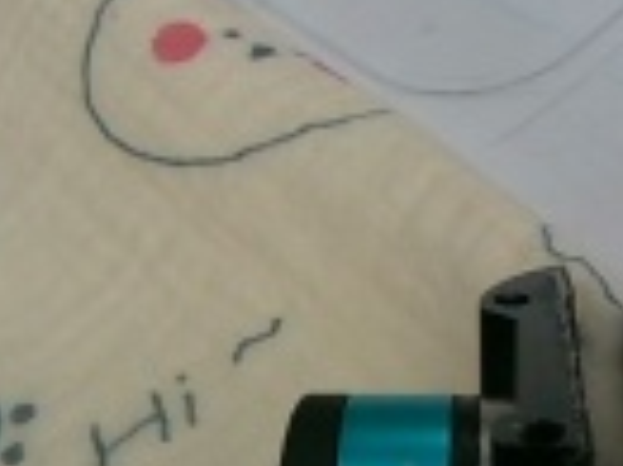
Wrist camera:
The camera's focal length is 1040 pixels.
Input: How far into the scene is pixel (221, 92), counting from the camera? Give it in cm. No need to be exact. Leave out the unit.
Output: 15
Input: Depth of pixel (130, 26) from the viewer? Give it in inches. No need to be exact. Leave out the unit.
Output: 7
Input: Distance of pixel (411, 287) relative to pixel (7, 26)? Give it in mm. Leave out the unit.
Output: 102
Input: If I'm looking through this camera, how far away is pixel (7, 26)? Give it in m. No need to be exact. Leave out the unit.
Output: 0.19
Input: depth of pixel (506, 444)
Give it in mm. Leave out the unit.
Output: 72
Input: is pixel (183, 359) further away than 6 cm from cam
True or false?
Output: True
